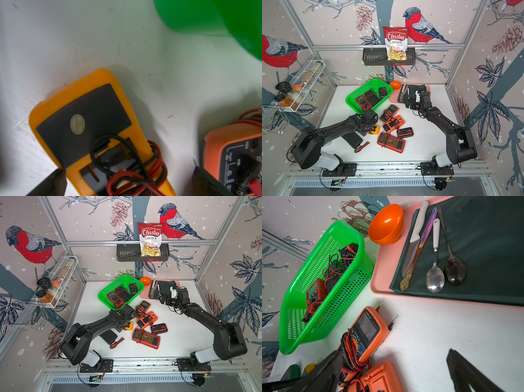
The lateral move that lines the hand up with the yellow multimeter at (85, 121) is 3.0cm left.
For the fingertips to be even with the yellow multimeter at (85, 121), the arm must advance 1.1cm.
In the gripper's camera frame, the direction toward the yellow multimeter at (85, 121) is up.
